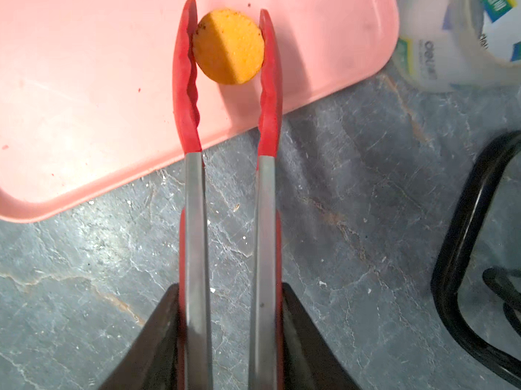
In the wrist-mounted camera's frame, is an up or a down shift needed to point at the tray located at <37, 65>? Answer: up
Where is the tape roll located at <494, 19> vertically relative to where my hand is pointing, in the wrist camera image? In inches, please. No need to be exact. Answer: up: 4
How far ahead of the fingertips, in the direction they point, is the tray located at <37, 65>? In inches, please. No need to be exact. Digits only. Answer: 4
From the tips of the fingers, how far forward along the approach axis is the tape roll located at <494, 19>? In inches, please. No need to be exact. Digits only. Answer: 6
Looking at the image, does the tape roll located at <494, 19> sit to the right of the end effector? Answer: Yes
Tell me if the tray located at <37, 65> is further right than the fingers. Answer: No
